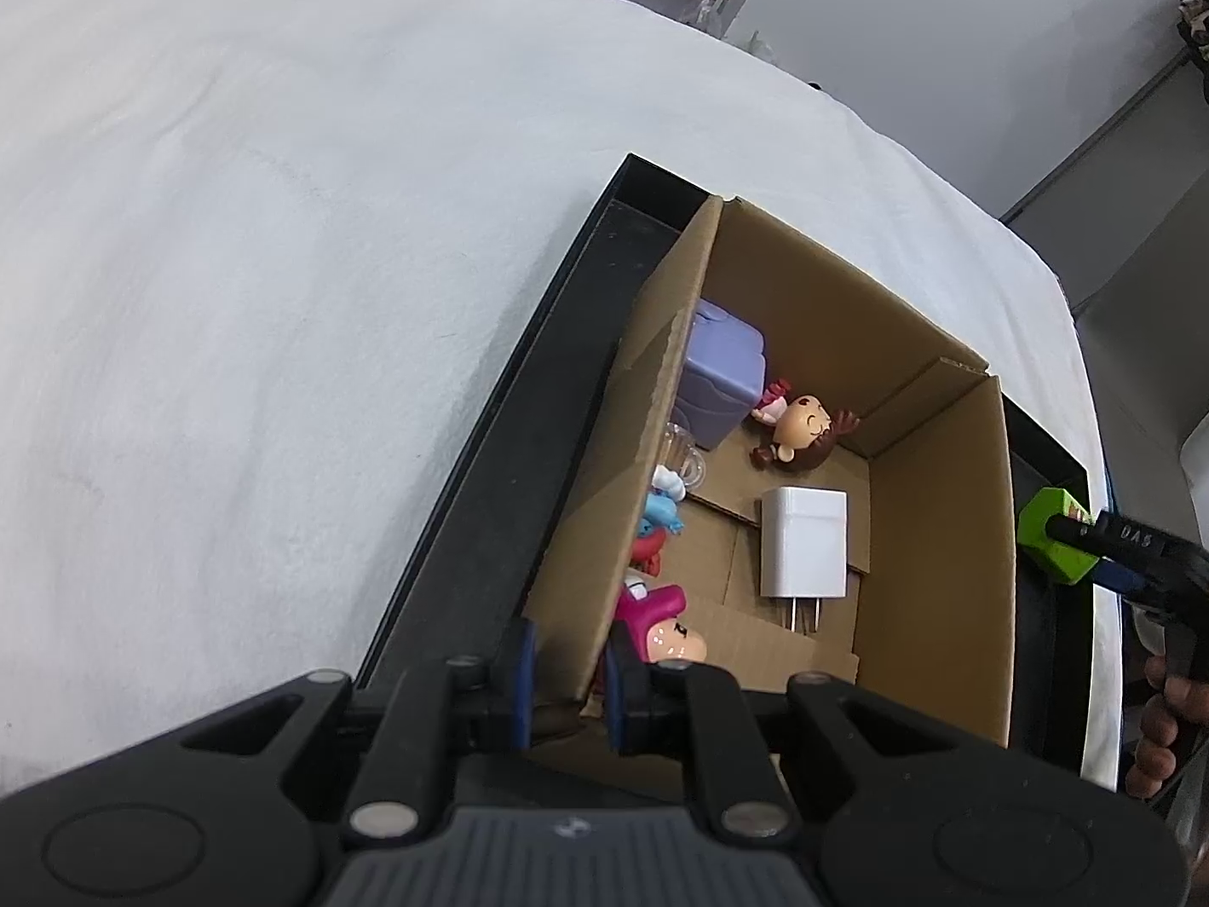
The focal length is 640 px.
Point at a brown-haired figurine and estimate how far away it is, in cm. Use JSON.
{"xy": [807, 436], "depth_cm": 25.6}
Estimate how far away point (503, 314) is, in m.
0.28
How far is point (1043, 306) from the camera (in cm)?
48.2
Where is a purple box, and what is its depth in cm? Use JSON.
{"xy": [727, 366], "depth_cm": 23.4}
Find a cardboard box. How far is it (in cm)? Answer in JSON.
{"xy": [920, 628], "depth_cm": 21.8}
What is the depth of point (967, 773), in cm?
6.1
